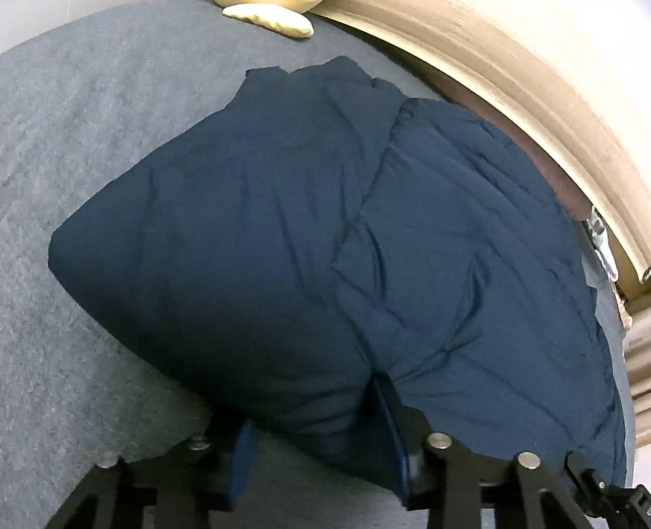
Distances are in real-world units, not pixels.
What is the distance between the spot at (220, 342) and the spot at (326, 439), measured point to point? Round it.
About 5 centimeters.
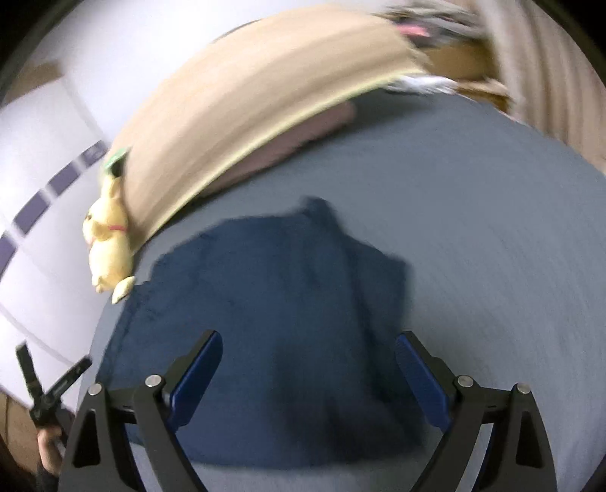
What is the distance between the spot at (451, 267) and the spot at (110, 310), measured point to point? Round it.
About 77 centimeters.
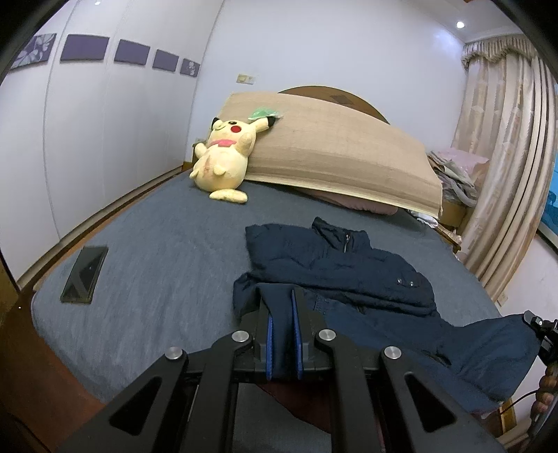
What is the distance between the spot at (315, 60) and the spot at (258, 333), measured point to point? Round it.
About 210 centimeters.
